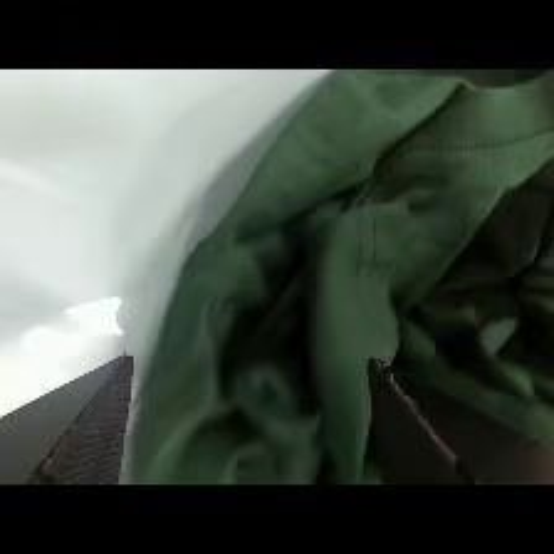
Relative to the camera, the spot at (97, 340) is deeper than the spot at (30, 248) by 1.1 inches.
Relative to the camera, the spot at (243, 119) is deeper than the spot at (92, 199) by 1.3 inches.
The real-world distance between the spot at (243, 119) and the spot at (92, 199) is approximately 2.5 inches.
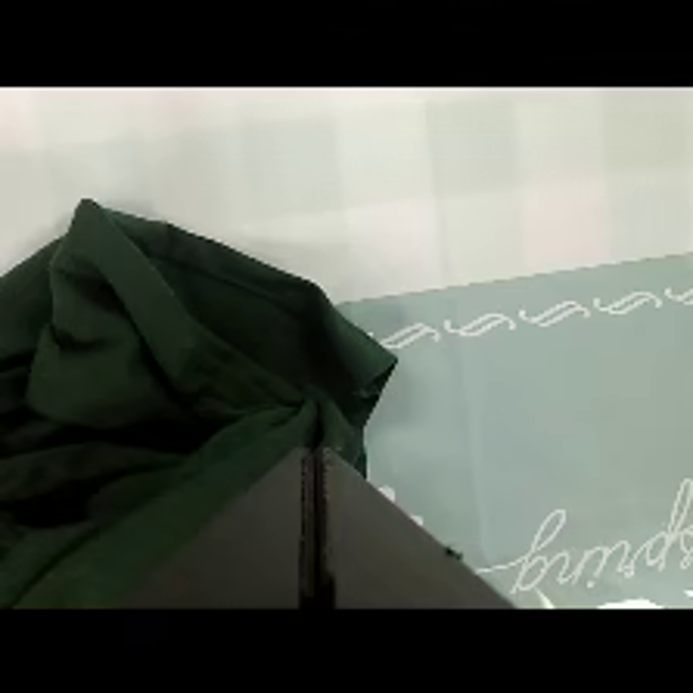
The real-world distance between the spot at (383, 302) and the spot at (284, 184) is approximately 2.6 inches.
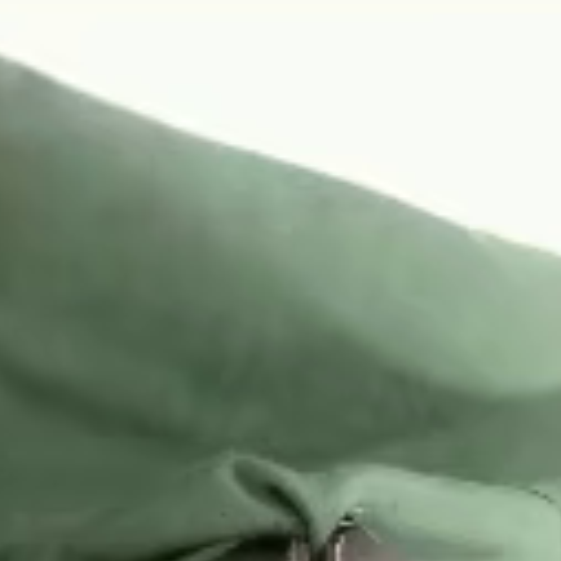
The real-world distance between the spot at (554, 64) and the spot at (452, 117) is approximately 2.0 inches.
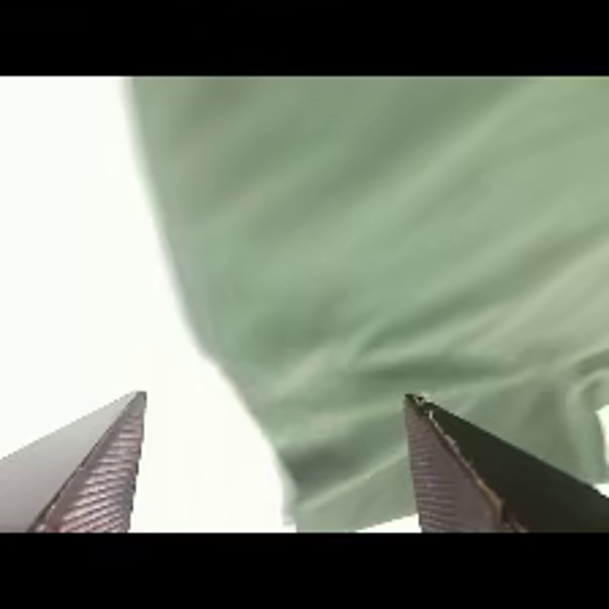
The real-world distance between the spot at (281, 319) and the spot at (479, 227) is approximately 3.5 inches.
